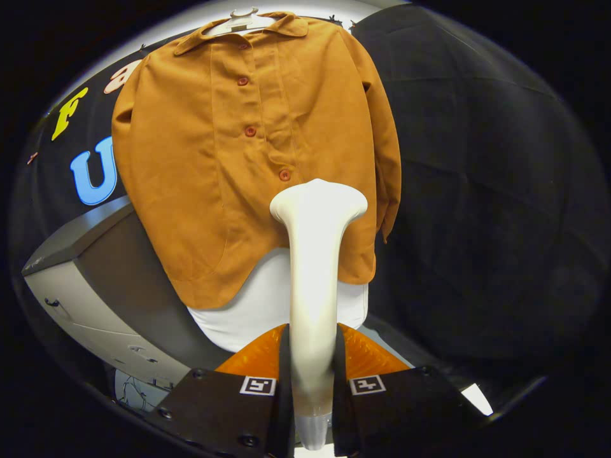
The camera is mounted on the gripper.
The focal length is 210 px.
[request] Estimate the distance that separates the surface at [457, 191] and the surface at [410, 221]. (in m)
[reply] 0.242 meters.
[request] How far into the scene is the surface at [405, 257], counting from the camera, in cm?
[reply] 76.4 centimeters.
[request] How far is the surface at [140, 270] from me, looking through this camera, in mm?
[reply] 225 millimeters.
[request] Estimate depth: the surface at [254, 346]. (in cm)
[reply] 10.4 centimeters.
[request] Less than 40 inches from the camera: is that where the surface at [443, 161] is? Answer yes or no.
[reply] Yes.
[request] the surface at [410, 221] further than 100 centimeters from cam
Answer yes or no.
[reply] No.
